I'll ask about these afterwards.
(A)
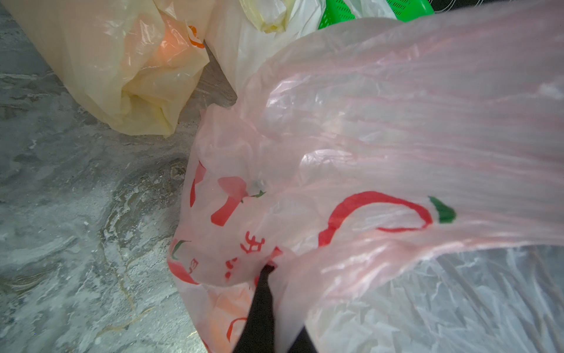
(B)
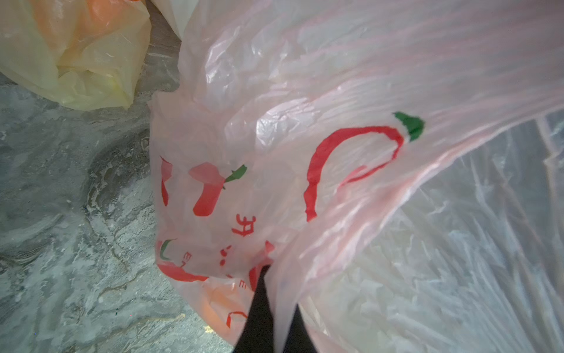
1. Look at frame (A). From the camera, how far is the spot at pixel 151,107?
20.3 cm.
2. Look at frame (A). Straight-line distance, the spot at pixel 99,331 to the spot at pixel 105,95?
19.9 cm.
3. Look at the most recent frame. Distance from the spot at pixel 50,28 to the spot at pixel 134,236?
18.6 cm.
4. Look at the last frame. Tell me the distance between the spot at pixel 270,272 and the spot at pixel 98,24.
25.8 cm.
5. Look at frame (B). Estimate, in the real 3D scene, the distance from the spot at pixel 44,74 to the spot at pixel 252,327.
23.7 cm.
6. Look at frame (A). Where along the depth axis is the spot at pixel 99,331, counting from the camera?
18.2 cm.
